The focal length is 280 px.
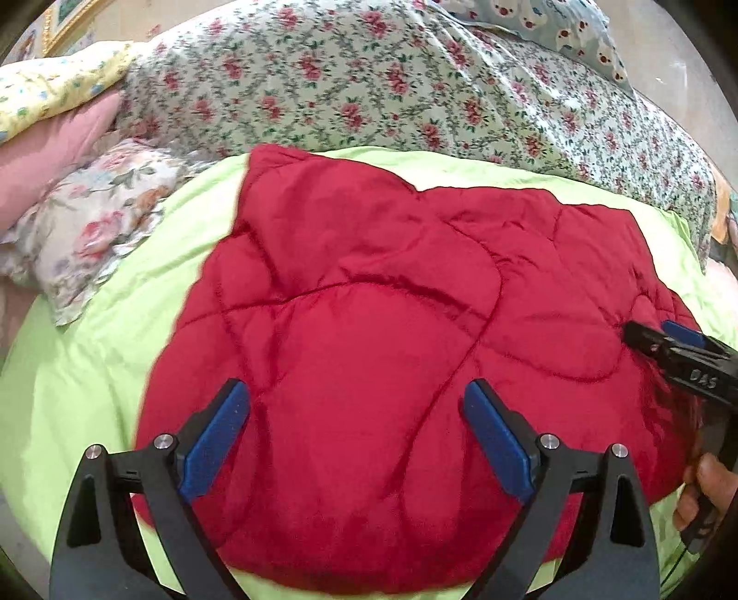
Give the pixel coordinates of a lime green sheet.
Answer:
(83, 370)

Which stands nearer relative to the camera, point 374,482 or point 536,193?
point 374,482

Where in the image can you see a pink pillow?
(49, 151)

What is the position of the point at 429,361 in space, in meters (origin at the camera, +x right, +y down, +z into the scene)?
(0.032, 0.026, 0.121)

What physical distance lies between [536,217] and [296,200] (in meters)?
0.189

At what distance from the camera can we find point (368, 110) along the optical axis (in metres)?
0.405

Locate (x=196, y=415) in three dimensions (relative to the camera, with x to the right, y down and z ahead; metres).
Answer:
(-0.053, 0.037, 0.078)

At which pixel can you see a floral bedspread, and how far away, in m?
(370, 79), 0.362 m

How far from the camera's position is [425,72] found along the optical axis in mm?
347

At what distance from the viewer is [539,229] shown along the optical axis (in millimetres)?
186

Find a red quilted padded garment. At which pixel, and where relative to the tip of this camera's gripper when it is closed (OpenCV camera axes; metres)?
[370, 331], offset (0.007, -0.021, 0.000)

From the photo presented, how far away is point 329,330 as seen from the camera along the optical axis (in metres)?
0.130

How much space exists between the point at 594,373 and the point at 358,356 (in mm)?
125

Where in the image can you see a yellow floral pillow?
(54, 88)

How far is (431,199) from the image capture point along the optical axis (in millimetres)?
225

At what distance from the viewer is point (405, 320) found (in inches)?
5.29

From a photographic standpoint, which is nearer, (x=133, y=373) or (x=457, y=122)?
(x=133, y=373)

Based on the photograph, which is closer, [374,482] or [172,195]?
[374,482]

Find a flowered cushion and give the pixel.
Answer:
[95, 222]

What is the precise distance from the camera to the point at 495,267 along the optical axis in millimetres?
161

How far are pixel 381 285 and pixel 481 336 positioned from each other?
5.9 centimetres

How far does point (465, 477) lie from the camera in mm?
88

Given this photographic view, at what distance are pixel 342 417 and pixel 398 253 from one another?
96 millimetres
